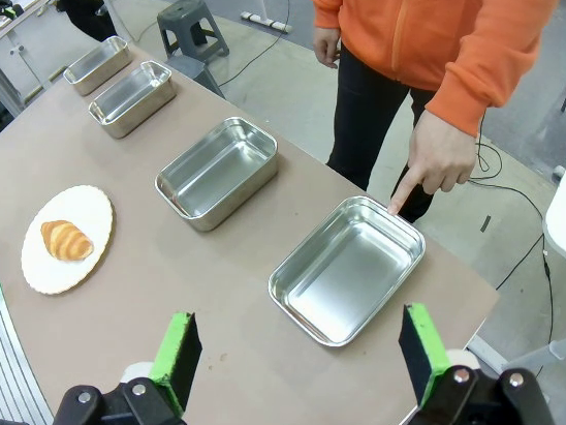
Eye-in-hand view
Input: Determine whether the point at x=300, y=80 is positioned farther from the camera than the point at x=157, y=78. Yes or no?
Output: Yes.
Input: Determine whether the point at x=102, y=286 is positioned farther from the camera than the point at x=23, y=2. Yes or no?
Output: No.
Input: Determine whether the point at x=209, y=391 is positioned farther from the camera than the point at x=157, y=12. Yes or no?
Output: No.
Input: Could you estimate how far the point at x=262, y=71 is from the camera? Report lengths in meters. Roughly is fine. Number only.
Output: 2.2
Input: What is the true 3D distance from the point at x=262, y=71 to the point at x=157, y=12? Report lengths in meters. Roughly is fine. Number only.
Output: 1.6
